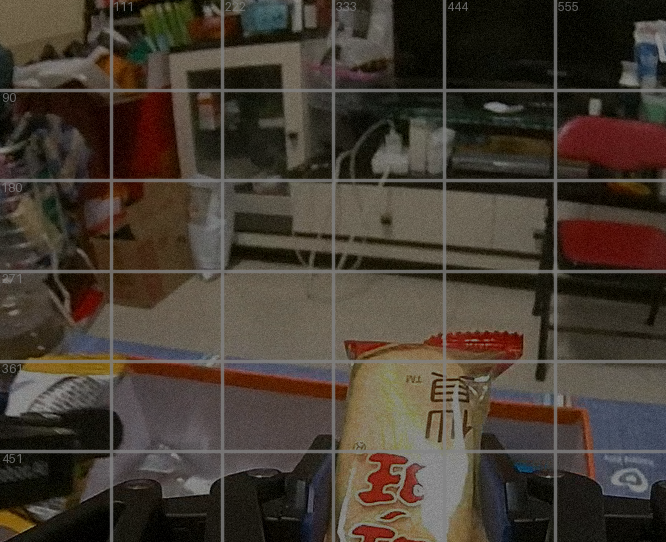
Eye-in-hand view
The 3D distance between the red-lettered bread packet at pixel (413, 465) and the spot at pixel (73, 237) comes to 162 cm.
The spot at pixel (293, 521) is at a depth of 9 cm.
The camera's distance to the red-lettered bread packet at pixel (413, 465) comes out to 12 cm.
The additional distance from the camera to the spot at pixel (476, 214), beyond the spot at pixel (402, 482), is 133 cm.
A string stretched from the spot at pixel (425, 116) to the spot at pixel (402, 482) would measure 150 cm.
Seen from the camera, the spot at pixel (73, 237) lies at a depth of 154 cm.
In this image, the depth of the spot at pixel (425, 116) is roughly 152 cm.
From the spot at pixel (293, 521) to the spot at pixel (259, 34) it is 173 cm.
